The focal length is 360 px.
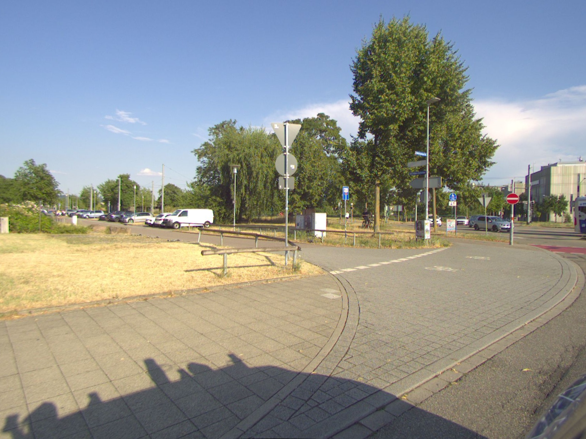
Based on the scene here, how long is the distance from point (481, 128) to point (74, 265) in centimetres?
3120

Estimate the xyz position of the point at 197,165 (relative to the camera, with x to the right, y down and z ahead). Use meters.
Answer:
(-13.49, -7.35, 50.52)

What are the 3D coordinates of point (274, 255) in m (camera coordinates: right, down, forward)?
(-0.62, 1.12, 11.81)

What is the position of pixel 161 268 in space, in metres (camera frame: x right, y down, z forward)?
(-2.95, 1.06, 8.04)

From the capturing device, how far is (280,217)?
148ft

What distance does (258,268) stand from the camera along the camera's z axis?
868 cm

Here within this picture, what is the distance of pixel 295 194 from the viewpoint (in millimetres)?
36959

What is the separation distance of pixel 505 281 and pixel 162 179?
63389mm

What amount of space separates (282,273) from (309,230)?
46.6 feet

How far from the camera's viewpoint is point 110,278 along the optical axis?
6680mm

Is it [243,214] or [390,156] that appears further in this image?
[243,214]

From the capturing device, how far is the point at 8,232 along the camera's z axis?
18.6 metres

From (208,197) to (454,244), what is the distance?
33.3 metres

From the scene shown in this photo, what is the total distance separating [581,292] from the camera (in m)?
7.54

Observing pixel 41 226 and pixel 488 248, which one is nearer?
pixel 488 248

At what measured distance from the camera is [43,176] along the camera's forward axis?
33.4 meters

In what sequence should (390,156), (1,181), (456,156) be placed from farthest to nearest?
(1,181) > (456,156) > (390,156)

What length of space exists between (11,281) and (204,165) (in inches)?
1818

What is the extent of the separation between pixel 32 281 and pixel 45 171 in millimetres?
33426

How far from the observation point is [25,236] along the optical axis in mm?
16851

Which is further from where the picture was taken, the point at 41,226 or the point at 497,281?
the point at 41,226

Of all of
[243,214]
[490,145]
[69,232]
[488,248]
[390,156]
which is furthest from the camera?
[243,214]

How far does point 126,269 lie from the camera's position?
773cm
